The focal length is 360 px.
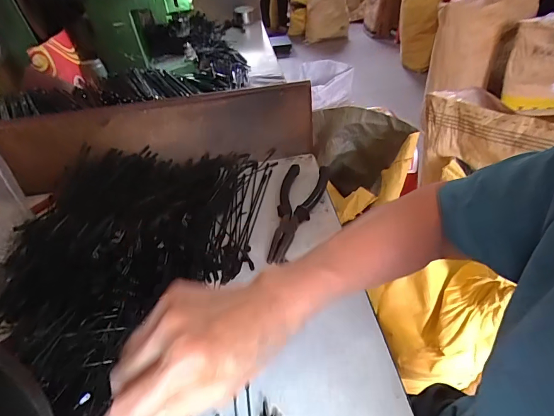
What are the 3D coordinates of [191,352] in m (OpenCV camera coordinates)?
(-0.043, 0.074, 0.188)

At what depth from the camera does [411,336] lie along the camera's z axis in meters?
0.83

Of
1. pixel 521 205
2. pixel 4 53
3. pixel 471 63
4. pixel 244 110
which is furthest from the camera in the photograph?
pixel 471 63

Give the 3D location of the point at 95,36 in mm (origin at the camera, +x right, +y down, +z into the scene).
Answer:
(-426, -403, 878)

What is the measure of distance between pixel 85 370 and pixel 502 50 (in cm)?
233.7

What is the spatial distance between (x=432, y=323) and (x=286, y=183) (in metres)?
0.57

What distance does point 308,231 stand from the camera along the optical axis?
458 mm

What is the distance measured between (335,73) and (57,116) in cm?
144.3

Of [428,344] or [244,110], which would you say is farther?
[428,344]

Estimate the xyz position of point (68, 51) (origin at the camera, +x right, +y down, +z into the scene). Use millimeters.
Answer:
(-475, -358, 854)

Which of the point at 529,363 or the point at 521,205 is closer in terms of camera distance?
the point at 529,363

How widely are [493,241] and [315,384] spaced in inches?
7.40

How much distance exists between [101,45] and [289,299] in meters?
0.90

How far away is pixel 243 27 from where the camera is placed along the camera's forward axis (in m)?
1.37

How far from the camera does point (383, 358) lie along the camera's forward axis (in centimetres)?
31.7

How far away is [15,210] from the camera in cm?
40.7

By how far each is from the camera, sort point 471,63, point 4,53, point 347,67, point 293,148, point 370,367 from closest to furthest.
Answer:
1. point 370,367
2. point 293,148
3. point 4,53
4. point 471,63
5. point 347,67

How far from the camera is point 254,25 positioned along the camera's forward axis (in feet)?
4.39

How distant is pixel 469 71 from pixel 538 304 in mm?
1607

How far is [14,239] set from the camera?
399 millimetres

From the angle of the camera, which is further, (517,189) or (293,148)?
(293,148)

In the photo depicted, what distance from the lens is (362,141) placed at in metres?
0.79

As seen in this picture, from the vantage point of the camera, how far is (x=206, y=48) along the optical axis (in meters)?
1.10
